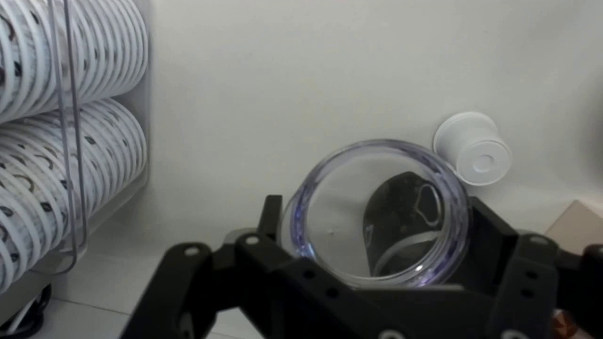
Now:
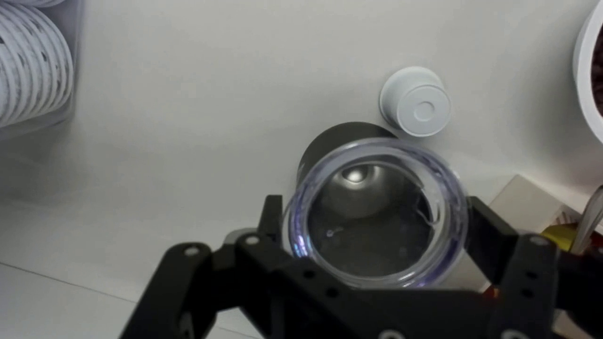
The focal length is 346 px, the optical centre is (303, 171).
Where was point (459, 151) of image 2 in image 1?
[515, 184]
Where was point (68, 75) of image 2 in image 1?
[143, 150]
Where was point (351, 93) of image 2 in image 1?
[405, 140]
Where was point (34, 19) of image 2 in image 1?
[111, 110]
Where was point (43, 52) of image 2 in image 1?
[124, 139]
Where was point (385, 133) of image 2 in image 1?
hidden
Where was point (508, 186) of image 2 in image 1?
[568, 212]
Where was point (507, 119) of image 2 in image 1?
[564, 150]
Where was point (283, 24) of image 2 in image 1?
[335, 84]
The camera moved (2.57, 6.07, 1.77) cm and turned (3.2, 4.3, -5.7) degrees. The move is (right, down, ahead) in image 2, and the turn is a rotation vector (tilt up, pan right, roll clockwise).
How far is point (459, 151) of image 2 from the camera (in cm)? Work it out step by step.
Same point in image 1: (515, 184)
Lens distortion: small
Without the rotation = (515, 184) rotated by (-3.2, -4.3, 5.7) degrees = (479, 221)
Shift in y = 221 - 151 = 70 px
Pixels from centre = 221 - 171 = 50 px
Depth = (focal length * move down - pixels from centre * move ahead) / shift = (346 * 6.07 - 50 * 1.77) / 70 = (2100.22 - 88.5) / 70 = 2011.72 / 70 = 28.7 cm
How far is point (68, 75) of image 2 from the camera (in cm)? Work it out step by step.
Same point in image 1: (143, 150)
Lens distortion: small
Without the rotation = (143, 150) rotated by (-3.2, -4.3, 5.7) degrees = (113, 151)
Shift in y = 151 - 75 = 76 px
Pixels from centre = 151 - 171 = -20 px
Depth = (focal length * move down - pixels from centre * move ahead) / shift = (346 * 6.07 - (-20) * 1.77) / 76 = (2100.22 - (-35.4)) / 76 = 2135.62 / 76 = 28.1 cm
